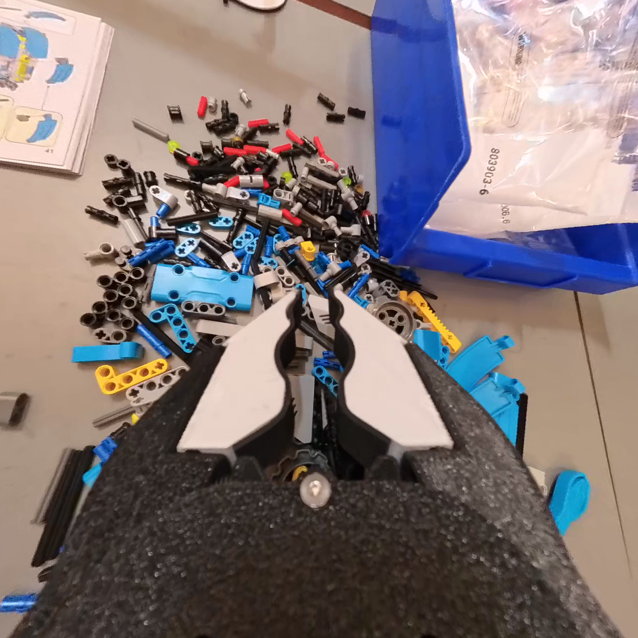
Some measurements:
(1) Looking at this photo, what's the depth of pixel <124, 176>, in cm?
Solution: 17.2 cm.
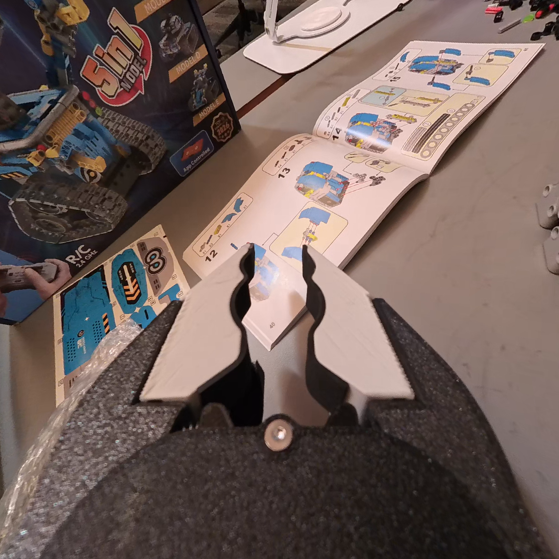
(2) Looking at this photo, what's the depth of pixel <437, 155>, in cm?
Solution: 19.4 cm.
